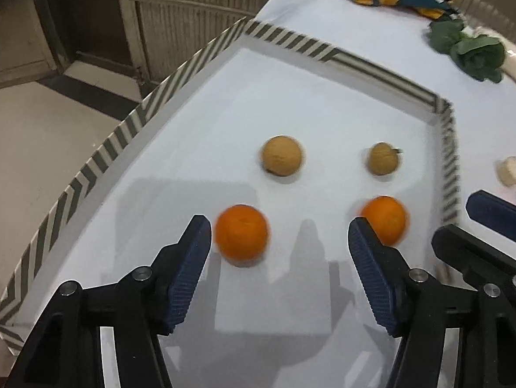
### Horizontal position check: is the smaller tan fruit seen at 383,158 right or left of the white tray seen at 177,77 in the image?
right

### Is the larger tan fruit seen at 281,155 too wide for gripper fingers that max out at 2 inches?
No

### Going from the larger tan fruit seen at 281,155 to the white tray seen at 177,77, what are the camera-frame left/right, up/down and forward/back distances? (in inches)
left by 3.1; up by 2.3; forward by 0.7

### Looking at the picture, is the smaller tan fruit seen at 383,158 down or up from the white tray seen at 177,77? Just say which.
down

